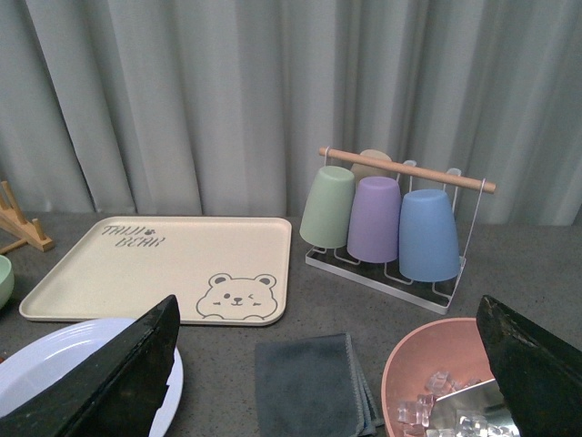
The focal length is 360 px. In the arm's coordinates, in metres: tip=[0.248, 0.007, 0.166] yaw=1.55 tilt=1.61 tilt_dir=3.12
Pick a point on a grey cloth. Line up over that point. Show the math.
Grey cloth: pixel (309, 382)
Where the gripper would land: below the picture
Error right in the picture ≈ 0.002 m
Error up in the picture ≈ 0.192 m
Picture right, in the arm's axes = (cos(yaw), sin(yaw)) = (cos(1.55), sin(1.55)) = (0.021, 1.000)
Picture up, in the arm's axes = (-sin(yaw), cos(yaw)) = (-1.000, 0.021)
Move = error right × picture right + error up × picture up = 0.002 × (0.021, 1.000) + 0.192 × (-1.000, 0.021) = (-0.192, 0.006) m
Target = tip + move = (0.248, 0.007) + (-0.192, 0.006) = (0.056, 0.013) m
Length of the move = √((-0.192)² + 0.006²) = 0.192 m
Lined up to begin with (within 0.02 m)? 0.192 ≥ 0.02, so no
